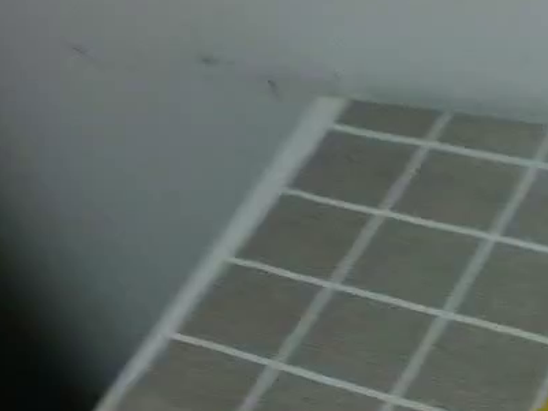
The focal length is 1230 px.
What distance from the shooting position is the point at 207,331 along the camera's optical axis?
0.462 m

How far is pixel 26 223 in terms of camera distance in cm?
77.6

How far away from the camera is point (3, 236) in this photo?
31.57 inches

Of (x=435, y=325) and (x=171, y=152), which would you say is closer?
(x=435, y=325)

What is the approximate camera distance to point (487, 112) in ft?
1.689

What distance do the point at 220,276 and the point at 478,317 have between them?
106 millimetres

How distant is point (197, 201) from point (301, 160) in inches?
6.10

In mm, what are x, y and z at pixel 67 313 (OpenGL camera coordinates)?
(-136, -73, -841)

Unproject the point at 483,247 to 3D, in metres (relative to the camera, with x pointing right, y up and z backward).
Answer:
(0.078, -0.015, -0.460)

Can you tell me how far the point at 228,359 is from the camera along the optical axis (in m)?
0.449

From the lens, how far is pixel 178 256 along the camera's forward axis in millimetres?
719

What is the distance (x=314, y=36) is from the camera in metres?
0.535

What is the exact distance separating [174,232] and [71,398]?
0.285 metres

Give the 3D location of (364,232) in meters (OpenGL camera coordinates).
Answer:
(0.035, -0.010, -0.482)

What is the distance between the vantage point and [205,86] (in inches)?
23.46

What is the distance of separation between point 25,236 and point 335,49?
12.67 inches

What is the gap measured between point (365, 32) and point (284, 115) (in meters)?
0.077

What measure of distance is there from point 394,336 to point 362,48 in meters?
0.142

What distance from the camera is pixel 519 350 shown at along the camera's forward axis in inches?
16.44
